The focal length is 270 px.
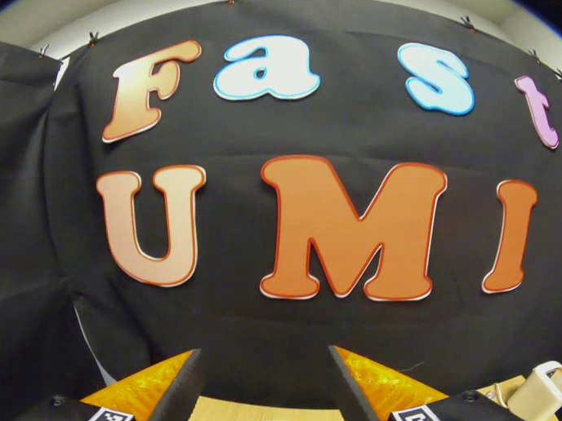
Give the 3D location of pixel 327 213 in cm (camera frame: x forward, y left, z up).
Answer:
(49.8, -8.9, -0.5)

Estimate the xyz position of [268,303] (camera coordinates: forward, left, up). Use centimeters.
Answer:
(52.9, 2.5, -22.8)

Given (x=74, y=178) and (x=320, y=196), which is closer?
(x=320, y=196)

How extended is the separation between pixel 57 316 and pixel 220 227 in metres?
0.670

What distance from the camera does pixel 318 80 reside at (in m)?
0.512

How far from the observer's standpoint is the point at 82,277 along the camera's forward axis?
65.0 centimetres

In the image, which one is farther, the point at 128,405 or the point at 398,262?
the point at 398,262

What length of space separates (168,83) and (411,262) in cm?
73.4

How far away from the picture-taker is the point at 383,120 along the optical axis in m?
0.491

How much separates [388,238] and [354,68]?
17.00 inches

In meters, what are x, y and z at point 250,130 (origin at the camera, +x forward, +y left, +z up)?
(0.523, 0.061, 0.191)

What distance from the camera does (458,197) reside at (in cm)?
46.9

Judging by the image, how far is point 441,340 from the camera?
1.562 feet

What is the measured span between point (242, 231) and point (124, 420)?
0.480m

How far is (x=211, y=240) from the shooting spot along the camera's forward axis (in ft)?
1.761

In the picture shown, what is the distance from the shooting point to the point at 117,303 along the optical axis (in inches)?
27.79

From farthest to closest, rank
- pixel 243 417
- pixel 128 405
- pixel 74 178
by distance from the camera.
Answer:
pixel 74 178 → pixel 243 417 → pixel 128 405

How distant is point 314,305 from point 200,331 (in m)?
0.302

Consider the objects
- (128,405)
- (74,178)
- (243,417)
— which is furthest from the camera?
(74,178)

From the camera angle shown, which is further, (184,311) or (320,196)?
(184,311)

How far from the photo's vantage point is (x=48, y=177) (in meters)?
0.592

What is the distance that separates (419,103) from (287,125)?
30.7 cm

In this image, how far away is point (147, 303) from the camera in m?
0.605
